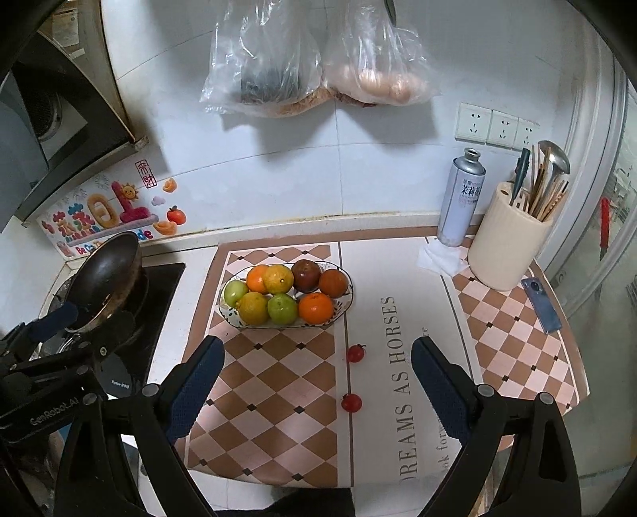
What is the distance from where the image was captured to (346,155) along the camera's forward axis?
484mm

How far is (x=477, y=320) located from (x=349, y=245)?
34.6 centimetres

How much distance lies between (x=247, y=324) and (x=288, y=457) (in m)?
0.26

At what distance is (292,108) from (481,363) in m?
0.58

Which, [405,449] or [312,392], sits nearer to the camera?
[405,449]

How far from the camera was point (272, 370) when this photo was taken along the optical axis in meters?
0.41

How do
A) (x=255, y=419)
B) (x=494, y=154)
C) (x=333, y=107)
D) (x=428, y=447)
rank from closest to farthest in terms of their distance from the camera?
(x=428, y=447), (x=255, y=419), (x=333, y=107), (x=494, y=154)

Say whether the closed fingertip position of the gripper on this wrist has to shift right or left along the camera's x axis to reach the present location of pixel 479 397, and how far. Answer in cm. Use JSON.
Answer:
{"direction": "right", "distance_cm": 5.5}

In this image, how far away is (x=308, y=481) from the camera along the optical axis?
0.907ft

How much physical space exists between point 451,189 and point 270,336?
0.50 meters

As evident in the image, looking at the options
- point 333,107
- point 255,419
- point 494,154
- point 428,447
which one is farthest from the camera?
point 494,154

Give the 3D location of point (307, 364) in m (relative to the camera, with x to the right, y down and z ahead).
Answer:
(-0.016, 0.168, 0.415)

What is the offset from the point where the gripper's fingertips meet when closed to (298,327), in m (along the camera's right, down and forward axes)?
(-0.036, 0.075, 0.336)

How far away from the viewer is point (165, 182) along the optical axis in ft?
1.66

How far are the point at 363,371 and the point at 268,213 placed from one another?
429mm

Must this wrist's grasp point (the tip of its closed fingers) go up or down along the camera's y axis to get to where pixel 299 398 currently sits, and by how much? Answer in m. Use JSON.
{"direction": "down", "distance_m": 0.180}

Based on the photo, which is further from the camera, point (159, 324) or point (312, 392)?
point (159, 324)

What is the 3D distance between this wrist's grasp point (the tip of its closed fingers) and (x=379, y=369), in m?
0.32

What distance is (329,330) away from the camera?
456mm

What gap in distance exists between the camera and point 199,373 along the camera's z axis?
0.09 meters

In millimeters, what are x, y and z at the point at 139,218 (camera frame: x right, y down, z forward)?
(-526, -153, 580)

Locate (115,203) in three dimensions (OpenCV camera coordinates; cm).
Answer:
(-59.7, -19.7, 52.8)

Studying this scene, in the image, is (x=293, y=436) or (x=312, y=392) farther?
(x=312, y=392)

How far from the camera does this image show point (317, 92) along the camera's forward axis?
0.34m

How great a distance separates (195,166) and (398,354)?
0.58m

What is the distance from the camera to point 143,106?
13.45 inches

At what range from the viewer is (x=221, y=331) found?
475 mm
